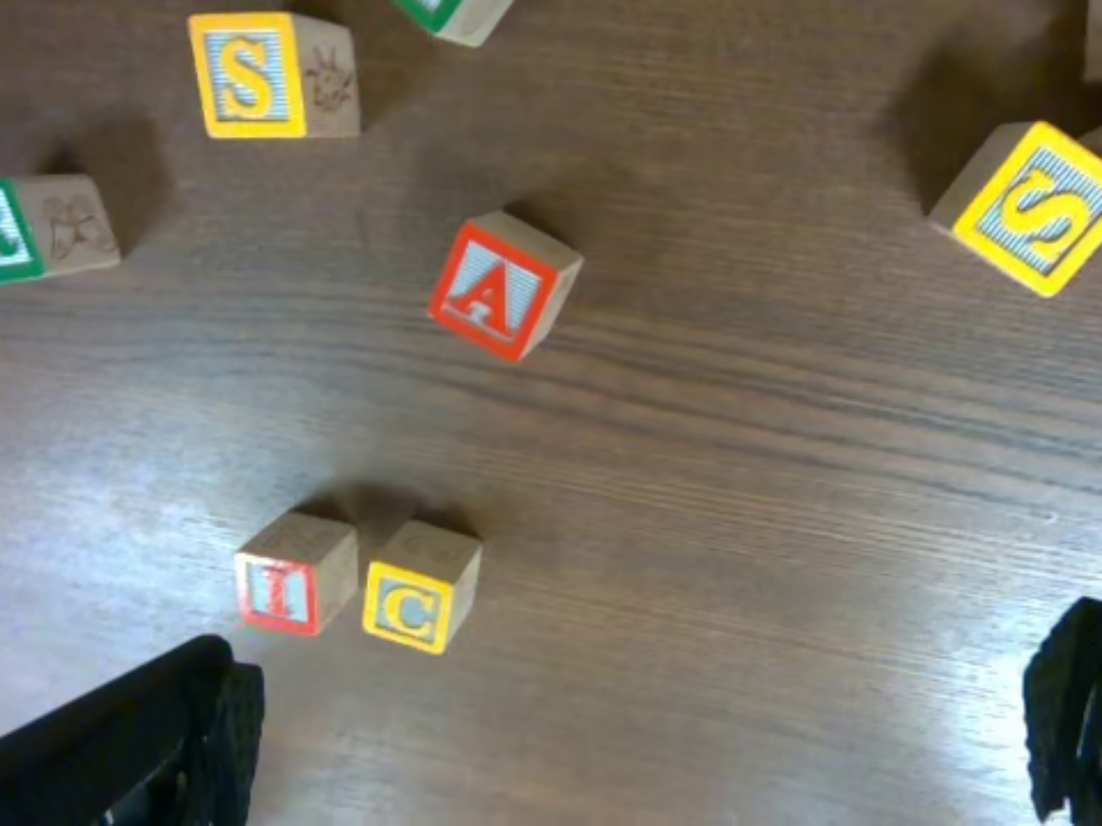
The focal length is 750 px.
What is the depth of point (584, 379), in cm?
24.3
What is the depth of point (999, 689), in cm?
25.1
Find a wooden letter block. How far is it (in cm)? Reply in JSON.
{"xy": [425, 565], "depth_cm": 25.0}
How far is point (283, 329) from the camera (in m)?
0.257
